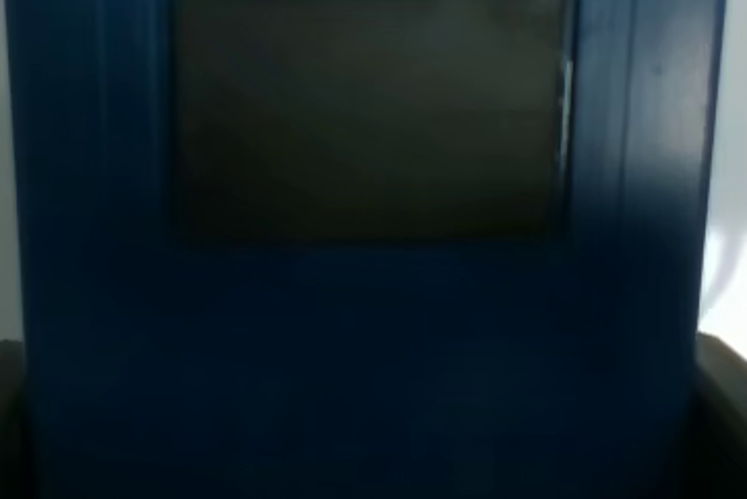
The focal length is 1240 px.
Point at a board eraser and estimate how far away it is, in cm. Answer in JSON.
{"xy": [367, 247], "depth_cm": 10.4}
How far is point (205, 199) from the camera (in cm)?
10.3
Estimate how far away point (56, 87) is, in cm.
10.0
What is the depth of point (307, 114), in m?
0.101
